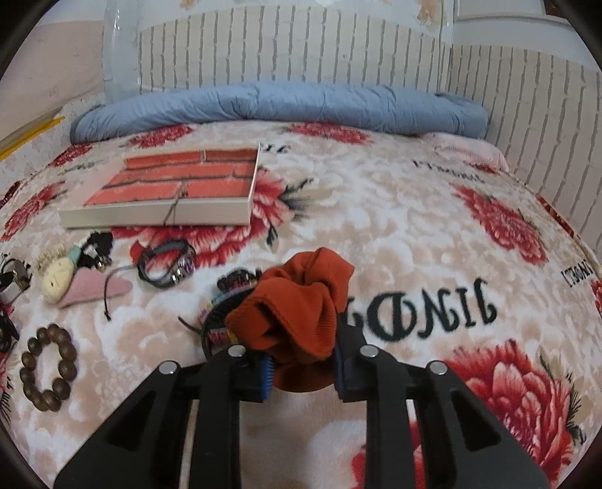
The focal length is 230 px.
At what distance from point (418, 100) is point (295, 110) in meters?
0.49

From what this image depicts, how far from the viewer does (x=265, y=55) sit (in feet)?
2.91

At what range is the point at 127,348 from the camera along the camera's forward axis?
13.4 cm

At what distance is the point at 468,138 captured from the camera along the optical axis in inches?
27.15

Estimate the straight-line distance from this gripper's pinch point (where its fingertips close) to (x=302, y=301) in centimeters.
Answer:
5.2

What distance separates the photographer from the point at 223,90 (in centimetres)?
70.3

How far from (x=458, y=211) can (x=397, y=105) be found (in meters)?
0.60

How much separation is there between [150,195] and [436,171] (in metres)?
0.63

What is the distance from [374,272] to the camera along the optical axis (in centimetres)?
22.2

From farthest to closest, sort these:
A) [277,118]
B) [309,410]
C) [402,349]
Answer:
[277,118], [402,349], [309,410]

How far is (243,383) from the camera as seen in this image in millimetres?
64

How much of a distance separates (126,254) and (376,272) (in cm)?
28.0

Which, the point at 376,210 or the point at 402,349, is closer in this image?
the point at 402,349

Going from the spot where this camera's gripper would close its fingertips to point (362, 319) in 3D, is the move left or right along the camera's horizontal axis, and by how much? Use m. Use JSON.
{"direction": "right", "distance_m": 0.050}

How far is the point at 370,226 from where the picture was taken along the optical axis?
283mm

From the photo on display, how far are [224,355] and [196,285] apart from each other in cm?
14.4

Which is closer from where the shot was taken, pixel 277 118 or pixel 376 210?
pixel 376 210

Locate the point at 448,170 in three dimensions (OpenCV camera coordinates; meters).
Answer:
(0.414, -0.215, 0.533)

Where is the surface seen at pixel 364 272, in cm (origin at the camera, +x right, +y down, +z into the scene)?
(6.2, 2.5, 22.3)

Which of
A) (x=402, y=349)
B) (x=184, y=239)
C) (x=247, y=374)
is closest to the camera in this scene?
(x=247, y=374)

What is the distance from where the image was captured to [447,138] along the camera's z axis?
2.223 ft

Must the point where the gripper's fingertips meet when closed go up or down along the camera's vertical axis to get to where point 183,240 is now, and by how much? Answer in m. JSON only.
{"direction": "up", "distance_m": 0.044}

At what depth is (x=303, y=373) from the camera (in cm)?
8.7

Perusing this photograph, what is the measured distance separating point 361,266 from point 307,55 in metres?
1.21

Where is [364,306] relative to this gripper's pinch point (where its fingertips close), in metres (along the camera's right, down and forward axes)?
(0.054, 0.015, 0.063)

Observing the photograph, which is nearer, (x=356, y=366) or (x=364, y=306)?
(x=356, y=366)

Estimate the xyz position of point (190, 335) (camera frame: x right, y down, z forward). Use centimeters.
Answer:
(-8.6, 6.9, 15.5)
